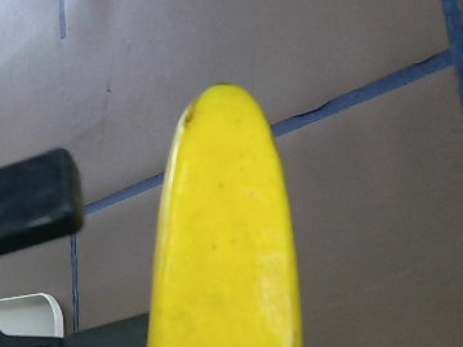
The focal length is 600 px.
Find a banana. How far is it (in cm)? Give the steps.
Pixel: (226, 319)
Endpoints: (150, 317), (301, 317)
Size in pixels = 301 - 150 = 151 px
Actual size ≈ 3.2 cm
Depth = focal length · actual size / size in pixels = 600 · 3.2 / 151 = 12.7 cm
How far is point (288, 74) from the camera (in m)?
0.423
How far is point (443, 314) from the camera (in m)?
0.328
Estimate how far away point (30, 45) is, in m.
0.728
